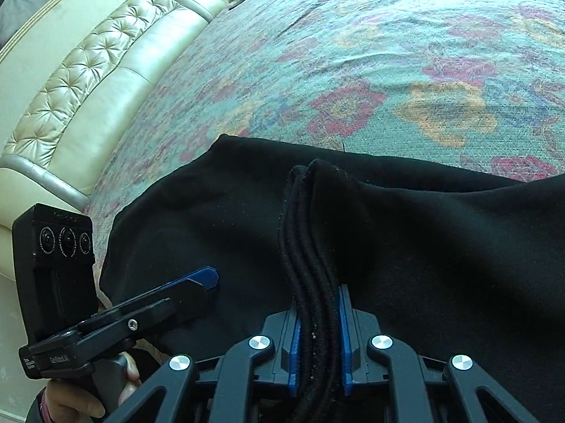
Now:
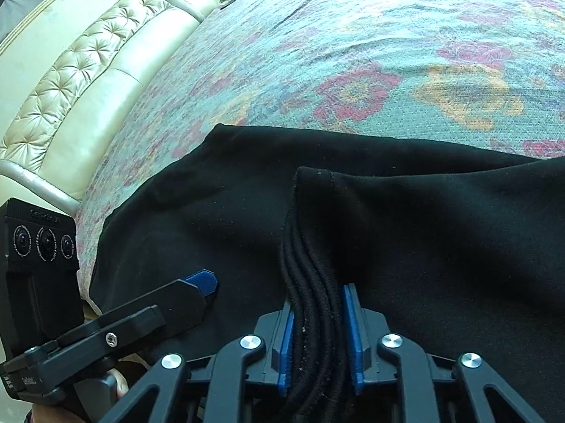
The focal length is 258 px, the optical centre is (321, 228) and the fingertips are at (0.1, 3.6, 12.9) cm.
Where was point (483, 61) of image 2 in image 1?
[465, 78]
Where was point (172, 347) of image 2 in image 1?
[181, 335]
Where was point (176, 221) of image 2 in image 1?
[183, 221]
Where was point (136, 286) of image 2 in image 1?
[146, 279]
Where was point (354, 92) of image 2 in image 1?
[343, 108]
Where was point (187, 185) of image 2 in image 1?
[194, 188]
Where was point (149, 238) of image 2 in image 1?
[159, 235]
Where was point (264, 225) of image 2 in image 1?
[262, 228]
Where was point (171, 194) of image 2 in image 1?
[179, 195]
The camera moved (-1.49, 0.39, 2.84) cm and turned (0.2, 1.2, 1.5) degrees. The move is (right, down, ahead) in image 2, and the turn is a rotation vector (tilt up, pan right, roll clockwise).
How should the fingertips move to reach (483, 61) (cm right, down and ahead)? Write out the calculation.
Same point in image 1: (465, 78)
Lens distortion: too large to triangulate
Depth by eye ≈ 15.2 cm
Right of the camera ≈ 13.7 cm
Down from the camera ≈ -14.2 cm
From the fingertips = (right, down, depth) - fingertips = (13.7, -14.2, 15.2) - (0.1, 3.6, 12.9) = (13.6, -17.8, 2.3) cm
Between the fingers? no
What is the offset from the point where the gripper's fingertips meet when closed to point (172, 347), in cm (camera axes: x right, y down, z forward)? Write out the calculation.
Same point in image 1: (181, 335)
Lens distortion: too large to triangulate
Depth by eye ≈ 15.5 cm
Right of the camera ≈ -11.2 cm
Down from the camera ≈ 9.0 cm
From the fingertips = (right, down, depth) - fingertips = (-11.2, 9.0, 15.5) - (0.1, 3.6, 12.9) = (-11.3, 5.4, 2.6) cm
Between the fingers? no
